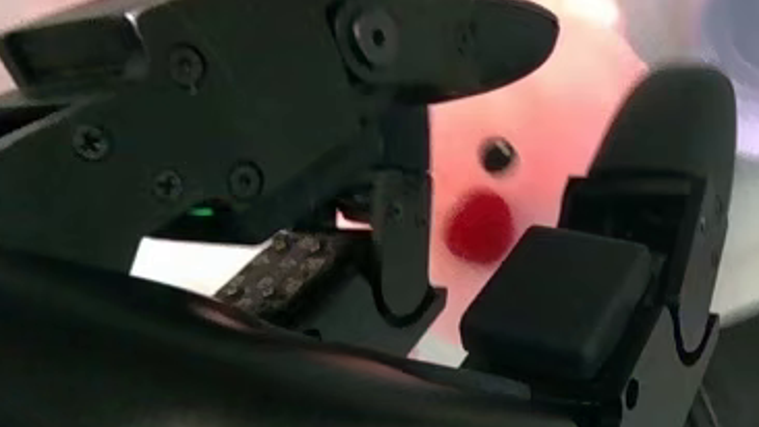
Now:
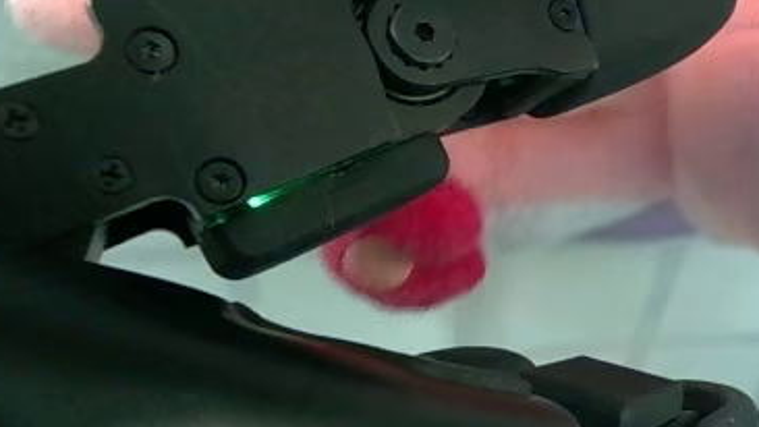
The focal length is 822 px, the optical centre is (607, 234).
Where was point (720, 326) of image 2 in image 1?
out of view
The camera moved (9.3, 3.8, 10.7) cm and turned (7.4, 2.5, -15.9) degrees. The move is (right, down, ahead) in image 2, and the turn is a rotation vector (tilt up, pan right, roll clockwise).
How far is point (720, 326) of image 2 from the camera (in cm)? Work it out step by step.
In image 1: out of view, so can't triangulate
Depth: about 42.7 cm
